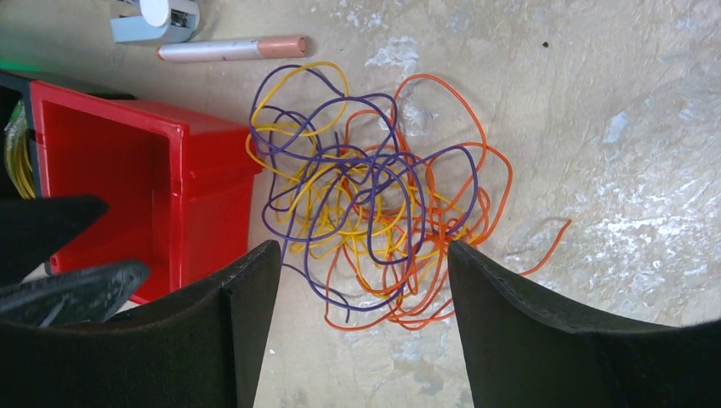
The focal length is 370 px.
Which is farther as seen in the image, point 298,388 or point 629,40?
point 298,388

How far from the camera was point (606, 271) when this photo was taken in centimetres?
20.7

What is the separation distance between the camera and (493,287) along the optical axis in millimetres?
97

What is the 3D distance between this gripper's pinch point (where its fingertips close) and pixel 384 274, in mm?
114

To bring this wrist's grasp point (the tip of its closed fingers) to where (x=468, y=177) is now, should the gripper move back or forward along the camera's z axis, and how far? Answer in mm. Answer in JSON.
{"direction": "forward", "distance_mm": 72}

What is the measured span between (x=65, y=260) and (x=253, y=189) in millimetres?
141

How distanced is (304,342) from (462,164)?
0.193 metres

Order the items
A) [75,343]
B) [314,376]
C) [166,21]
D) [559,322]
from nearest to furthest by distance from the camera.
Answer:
[75,343] < [559,322] < [166,21] < [314,376]

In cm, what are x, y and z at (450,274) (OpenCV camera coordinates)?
(3.3, 2.6, 14.9)

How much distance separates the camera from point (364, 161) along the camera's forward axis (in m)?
0.236

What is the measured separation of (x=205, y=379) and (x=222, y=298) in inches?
0.73

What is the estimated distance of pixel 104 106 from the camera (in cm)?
20.8

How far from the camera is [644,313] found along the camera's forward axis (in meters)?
0.205

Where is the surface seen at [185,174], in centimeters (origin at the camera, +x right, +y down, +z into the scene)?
(-10.0, -2.0, 20.2)

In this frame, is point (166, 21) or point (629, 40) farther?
point (166, 21)

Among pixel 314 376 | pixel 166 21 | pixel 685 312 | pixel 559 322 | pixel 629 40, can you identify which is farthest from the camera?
pixel 314 376

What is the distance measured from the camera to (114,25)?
0.864 ft

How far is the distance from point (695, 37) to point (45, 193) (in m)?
0.374

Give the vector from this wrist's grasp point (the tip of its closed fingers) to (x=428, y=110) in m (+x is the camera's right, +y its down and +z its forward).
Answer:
(0.038, -0.075, 0.071)

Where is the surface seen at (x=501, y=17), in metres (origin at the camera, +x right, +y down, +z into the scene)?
(0.071, -0.103, 0.195)

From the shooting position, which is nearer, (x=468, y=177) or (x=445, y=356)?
(x=468, y=177)

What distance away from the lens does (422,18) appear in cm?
20.9

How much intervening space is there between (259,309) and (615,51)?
203 millimetres

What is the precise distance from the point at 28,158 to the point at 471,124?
1.179 ft

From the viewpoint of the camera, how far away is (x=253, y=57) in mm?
248

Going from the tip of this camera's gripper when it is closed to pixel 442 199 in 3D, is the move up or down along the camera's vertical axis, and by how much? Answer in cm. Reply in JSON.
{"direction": "up", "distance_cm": 2.2}

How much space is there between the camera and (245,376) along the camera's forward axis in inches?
4.21
